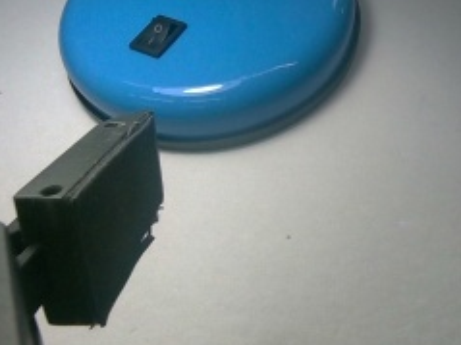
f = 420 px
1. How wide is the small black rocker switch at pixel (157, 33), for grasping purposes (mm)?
About 20 millimetres across.
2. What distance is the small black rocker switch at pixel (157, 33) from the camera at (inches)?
6.9 inches from the camera.
